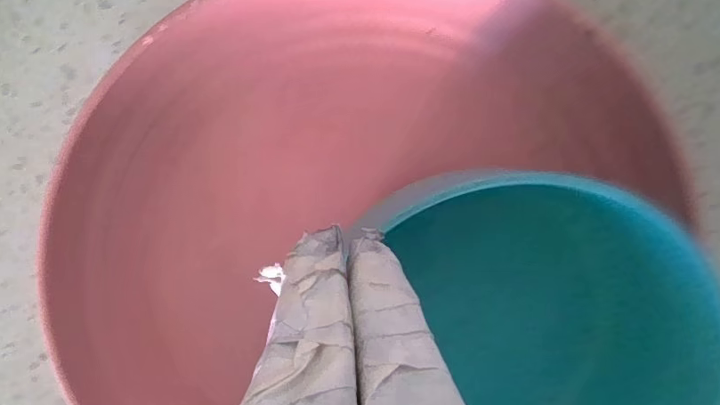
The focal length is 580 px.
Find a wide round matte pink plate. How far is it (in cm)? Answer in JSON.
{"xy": [363, 71], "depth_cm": 18.4}
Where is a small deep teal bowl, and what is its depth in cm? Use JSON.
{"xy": [564, 283], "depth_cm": 19.3}
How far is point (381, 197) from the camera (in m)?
0.197
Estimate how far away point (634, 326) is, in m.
0.182
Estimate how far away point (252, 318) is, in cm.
21.2
